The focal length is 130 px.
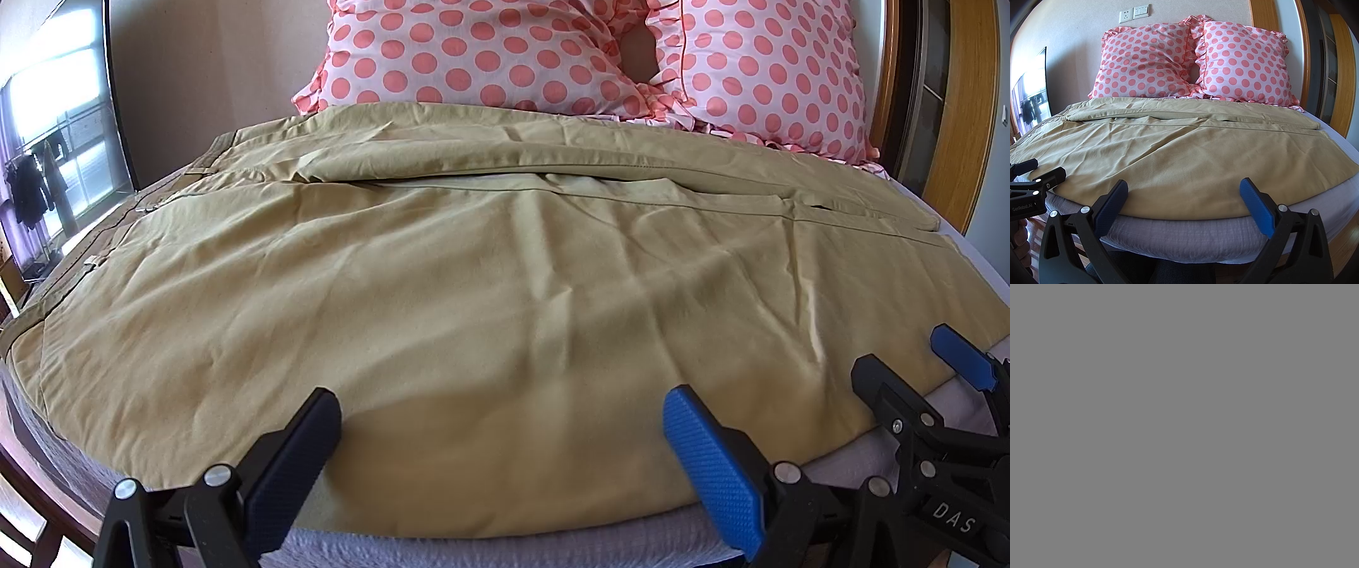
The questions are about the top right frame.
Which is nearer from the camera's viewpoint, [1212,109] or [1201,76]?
[1212,109]

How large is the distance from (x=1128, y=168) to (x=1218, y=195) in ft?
0.31

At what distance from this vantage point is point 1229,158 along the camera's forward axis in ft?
0.50

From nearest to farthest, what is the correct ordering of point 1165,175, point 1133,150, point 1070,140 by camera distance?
point 1165,175, point 1133,150, point 1070,140

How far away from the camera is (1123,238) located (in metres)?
0.07

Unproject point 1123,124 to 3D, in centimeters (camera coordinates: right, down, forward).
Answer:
(-12.1, -3.6, 24.8)

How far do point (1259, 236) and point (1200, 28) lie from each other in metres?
0.66

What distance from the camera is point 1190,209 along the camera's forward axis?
0.10m

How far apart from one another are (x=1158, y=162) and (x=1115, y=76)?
46.7cm

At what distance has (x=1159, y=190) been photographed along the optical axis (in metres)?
0.11

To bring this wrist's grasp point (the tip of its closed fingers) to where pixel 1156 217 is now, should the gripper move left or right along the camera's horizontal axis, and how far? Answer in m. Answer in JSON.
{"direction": "left", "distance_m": 0.022}

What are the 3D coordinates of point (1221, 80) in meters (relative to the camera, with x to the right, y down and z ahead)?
(0.125, -0.207, 0.405)

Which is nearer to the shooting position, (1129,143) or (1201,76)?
(1129,143)

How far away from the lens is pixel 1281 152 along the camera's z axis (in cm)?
15.5

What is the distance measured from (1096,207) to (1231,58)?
49.7cm

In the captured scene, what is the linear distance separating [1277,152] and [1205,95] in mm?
342

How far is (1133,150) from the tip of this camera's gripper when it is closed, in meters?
0.08

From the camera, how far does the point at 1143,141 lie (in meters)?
0.18

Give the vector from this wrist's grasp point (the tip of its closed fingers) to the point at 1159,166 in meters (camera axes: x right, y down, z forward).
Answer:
(-0.027, -0.010, 0.012)

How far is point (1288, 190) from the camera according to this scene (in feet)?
0.33

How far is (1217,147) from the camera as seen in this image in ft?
0.56

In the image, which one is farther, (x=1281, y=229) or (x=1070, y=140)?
(x=1070, y=140)

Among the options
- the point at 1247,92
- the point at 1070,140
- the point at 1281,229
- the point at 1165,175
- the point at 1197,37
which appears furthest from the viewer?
the point at 1197,37

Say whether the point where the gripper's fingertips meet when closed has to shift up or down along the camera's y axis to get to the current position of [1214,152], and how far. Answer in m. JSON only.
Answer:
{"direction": "up", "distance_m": 0.024}

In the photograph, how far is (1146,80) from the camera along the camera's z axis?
1.429 feet

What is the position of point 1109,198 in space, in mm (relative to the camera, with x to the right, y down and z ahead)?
(-51, 39, 75)

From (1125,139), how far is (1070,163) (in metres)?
0.10
